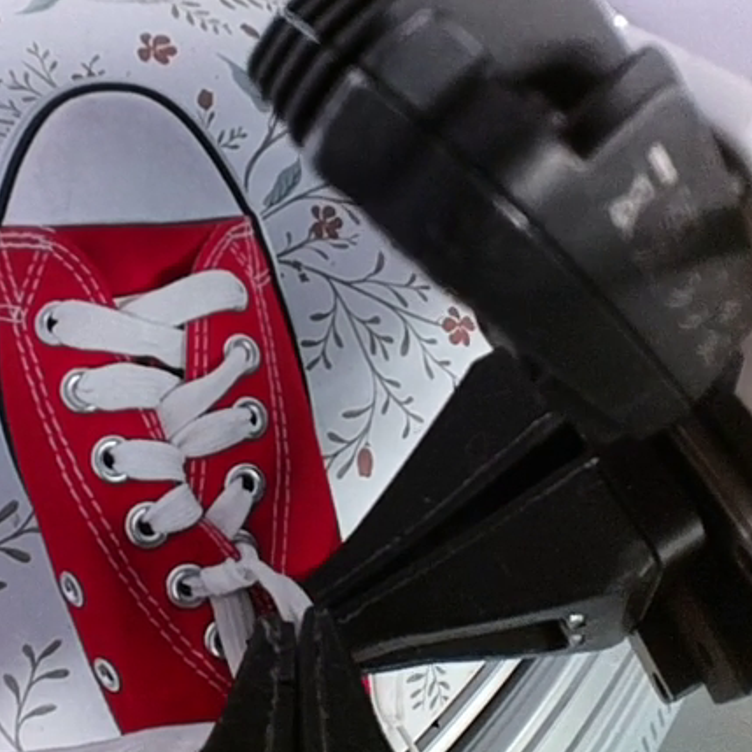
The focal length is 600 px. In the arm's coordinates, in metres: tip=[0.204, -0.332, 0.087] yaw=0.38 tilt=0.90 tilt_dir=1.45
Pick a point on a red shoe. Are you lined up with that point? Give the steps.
Red shoe: at (139, 368)
Where the gripper would land if lowered vertically: (227, 615)
Gap right in the picture ≈ -0.020 m
Gap up in the picture ≈ 0.053 m
Picture right, in the arm's axes = (cos(yaw), sin(yaw)) = (cos(0.38), sin(0.38)) = (0.929, 0.371)
Picture up, in the arm's axes = (-sin(yaw), cos(yaw)) = (-0.371, 0.929)
Move = gap right × picture right + gap up × picture up = -0.020 × (0.929, 0.371) + 0.053 × (-0.371, 0.929) = (-0.038, 0.042) m
Goal = tip + move = (0.204, -0.332) + (-0.038, 0.042) = (0.166, -0.290) m
Length of the move = √((-0.038)² + 0.042²) = 0.057 m
Lined up (within 0.02 m)? 0.057 ≥ 0.02, so no
